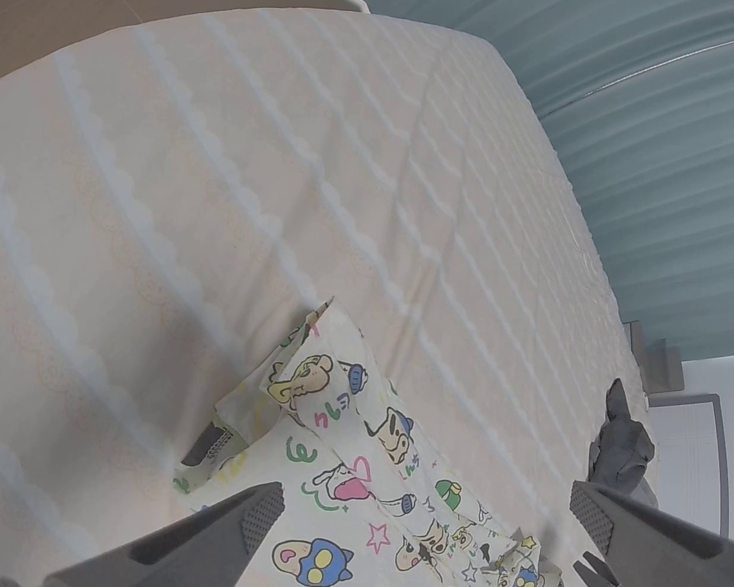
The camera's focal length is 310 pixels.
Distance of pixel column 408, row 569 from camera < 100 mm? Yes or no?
no
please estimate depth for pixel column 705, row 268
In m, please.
roughly 0.936 m
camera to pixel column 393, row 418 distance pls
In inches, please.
roughly 8.4 in
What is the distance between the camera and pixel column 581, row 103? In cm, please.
roughly 95.5 cm
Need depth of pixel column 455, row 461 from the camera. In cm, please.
roughly 28.9 cm
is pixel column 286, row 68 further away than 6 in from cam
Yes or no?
yes
